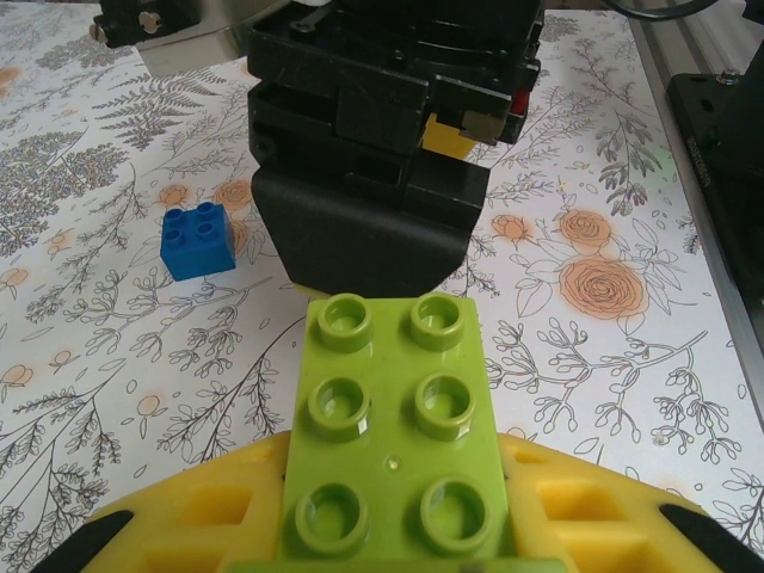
Pulling a string tight with the green block located at (x=396, y=476) as the anchor and the blue brick located at (x=197, y=238) as the far end, which way does it stretch in the image, right or left? left
A helper must lay a rope straight from the camera to one object. Which requires the shortest rope, the green block located at (x=396, y=476) or the blue brick located at (x=197, y=238)? the green block
Suppose we store range-from-camera for the blue brick located at (x=197, y=238) and the green block located at (x=396, y=476). Which gets the minimum of the two ranges, the blue brick located at (x=197, y=238) or the green block located at (x=396, y=476)? the green block
If a visual-servo error is the blue brick located at (x=197, y=238)'s pixel position minus the green block located at (x=396, y=476)'s, does the x part of that error point right or left? left
If you cropped rows off the top of the photo one at a time, which of the blue brick located at (x=197, y=238) or the green block located at (x=396, y=476) would disappear first? the blue brick
